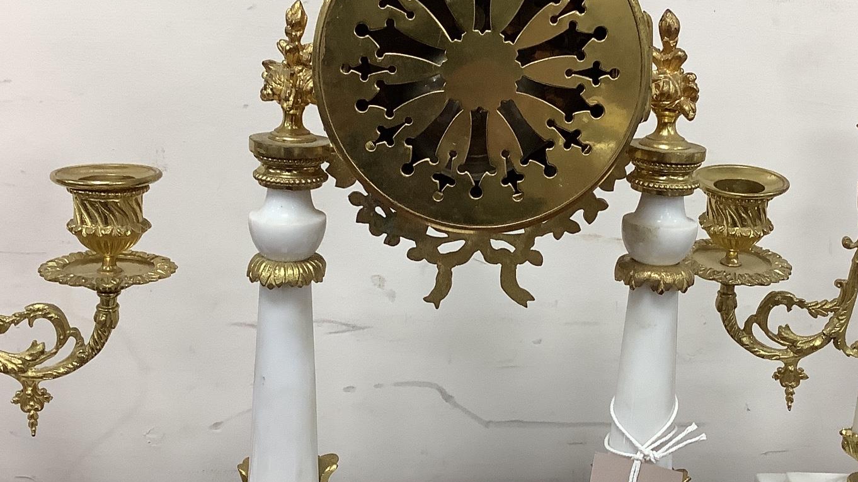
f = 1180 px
[request] Please tell me how long the gilt candle cup near (108, 206) is. In cm, please. Roughly is fine.
[reply] 4 cm.
[request] Where along the depth axis is the pierced brass clock plate, counting from the camera in cm? Roughly is fine.
[reply] 45 cm.
